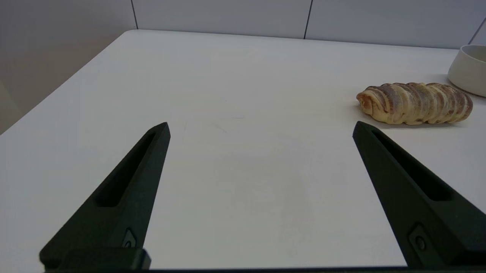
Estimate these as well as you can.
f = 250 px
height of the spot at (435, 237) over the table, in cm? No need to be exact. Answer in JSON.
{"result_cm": 13}
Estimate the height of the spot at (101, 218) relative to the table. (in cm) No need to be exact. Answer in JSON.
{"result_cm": 13}
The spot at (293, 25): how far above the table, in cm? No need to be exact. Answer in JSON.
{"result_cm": 3}
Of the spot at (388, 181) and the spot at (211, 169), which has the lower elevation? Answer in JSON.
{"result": "spot at (211, 169)"}
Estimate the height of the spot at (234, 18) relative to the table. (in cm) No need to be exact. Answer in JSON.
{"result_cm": 4}
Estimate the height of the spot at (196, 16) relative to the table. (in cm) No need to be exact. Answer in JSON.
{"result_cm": 4}
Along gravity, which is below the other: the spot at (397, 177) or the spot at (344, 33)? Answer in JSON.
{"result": "spot at (344, 33)"}
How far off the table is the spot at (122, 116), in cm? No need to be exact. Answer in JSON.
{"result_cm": 0}
